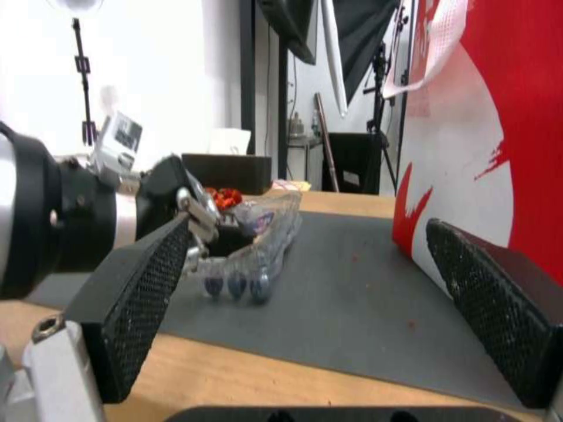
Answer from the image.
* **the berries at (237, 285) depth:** 28 cm
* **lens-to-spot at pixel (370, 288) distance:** 32 cm
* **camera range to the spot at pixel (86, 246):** 16 cm
